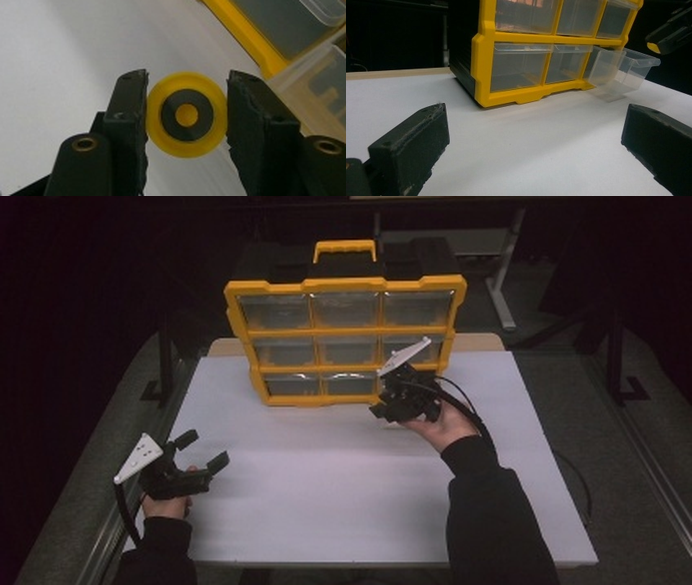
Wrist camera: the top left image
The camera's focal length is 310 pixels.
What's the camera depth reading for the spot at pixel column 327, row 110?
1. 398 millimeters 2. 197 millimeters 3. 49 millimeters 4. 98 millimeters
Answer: 2. 197 millimeters
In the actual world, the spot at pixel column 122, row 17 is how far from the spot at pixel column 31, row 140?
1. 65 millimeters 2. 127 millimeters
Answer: 2. 127 millimeters
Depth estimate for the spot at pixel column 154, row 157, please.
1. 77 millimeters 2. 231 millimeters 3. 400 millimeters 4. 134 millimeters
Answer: 2. 231 millimeters
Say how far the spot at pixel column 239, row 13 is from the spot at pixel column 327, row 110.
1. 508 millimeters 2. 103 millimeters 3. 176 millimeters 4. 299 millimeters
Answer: 2. 103 millimeters
